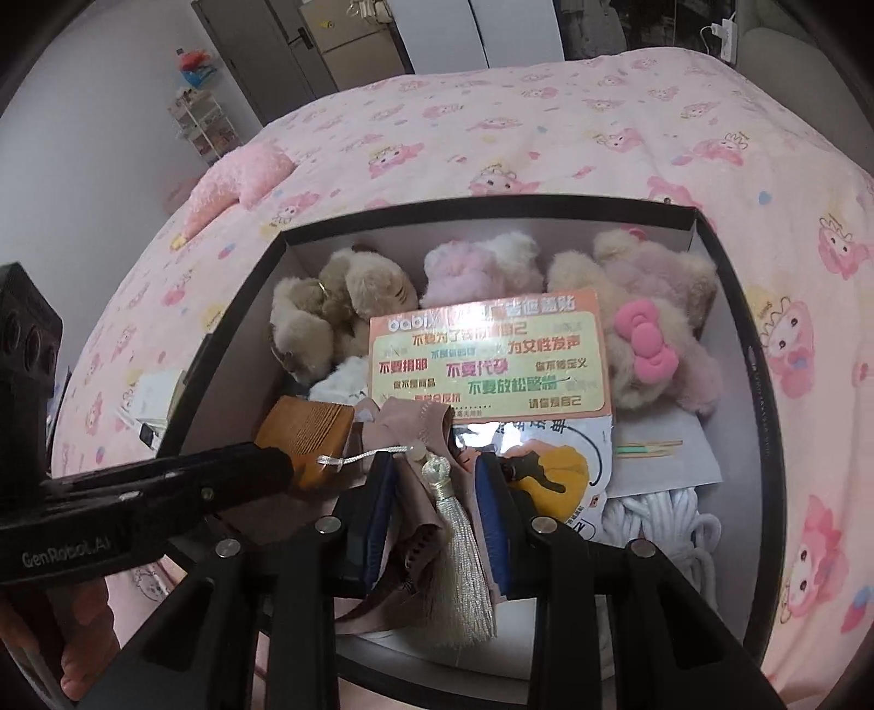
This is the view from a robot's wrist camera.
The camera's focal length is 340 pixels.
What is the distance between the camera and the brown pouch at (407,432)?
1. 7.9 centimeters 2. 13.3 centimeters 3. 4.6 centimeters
2
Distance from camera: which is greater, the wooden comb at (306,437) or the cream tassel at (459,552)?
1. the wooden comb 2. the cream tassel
1
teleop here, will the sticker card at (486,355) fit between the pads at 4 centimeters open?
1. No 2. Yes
1
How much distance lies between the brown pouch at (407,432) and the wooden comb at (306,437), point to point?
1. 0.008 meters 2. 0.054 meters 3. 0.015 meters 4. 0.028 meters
2
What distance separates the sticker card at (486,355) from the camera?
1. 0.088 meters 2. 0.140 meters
2
